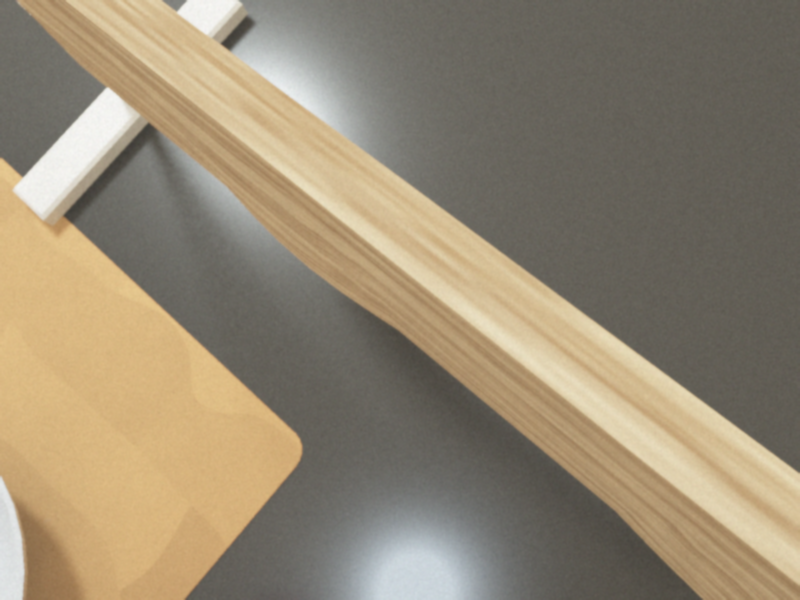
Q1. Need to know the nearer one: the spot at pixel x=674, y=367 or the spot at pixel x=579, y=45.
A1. Of the spot at pixel x=674, y=367 and the spot at pixel x=579, y=45, nearest the camera position is the spot at pixel x=674, y=367.

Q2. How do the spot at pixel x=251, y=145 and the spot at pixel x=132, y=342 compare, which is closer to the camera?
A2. The nearer to the camera, of the spot at pixel x=251, y=145 and the spot at pixel x=132, y=342, is the spot at pixel x=251, y=145.

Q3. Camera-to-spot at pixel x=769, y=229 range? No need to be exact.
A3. From the viewpoint of this photo, the spot at pixel x=769, y=229 is 13 in away.

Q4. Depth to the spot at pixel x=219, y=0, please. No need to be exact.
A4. From the look of it, the spot at pixel x=219, y=0 is 17 in from the camera.

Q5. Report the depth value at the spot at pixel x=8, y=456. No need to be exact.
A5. The spot at pixel x=8, y=456 sits 15 in from the camera.

